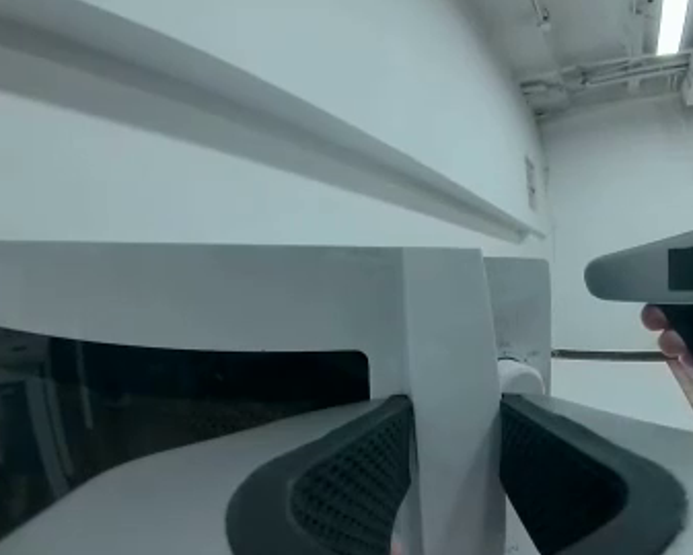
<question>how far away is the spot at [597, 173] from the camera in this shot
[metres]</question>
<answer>2.647 m</answer>
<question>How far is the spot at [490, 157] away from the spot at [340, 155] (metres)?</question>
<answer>1.234 m</answer>
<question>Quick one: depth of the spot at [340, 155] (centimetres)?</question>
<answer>110.5 cm</answer>
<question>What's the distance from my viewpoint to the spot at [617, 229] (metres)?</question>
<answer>2.514 m</answer>
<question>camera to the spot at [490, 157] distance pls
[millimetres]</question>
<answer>1797 mm</answer>
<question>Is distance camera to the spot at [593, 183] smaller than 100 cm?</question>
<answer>no</answer>
